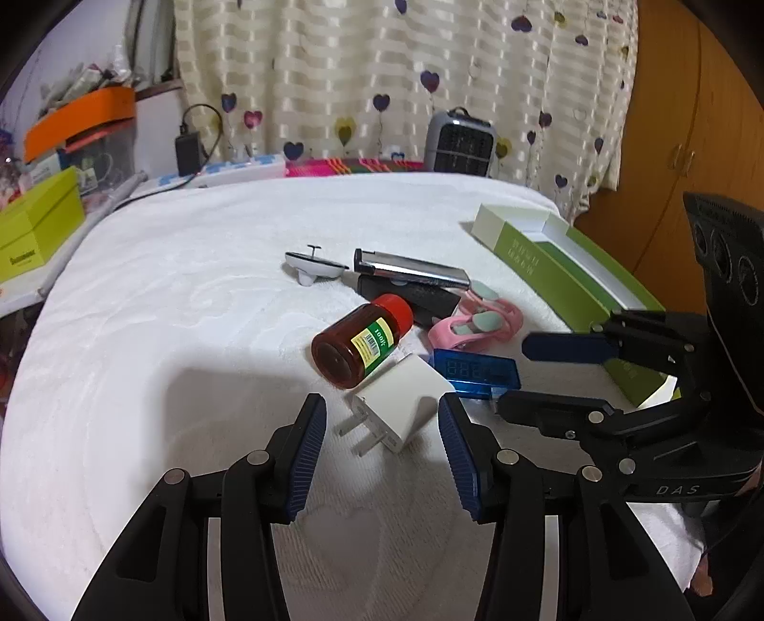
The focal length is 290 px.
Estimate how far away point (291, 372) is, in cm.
15.1
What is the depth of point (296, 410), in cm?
13.6
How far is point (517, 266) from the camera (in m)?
0.25
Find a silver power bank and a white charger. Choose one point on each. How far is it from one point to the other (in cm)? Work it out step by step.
Silver power bank: pixel (375, 263), depth ≈ 17.8 cm
White charger: pixel (396, 404), depth ≈ 12.9 cm
Difference in the image plane ≈ 7.4 cm
Depth difference = 17.8 − 12.9 = 4.9 cm
Distance = √(difference in the image plane² + depth difference²) = √(7.4² + 4.9²) = 8.9 cm
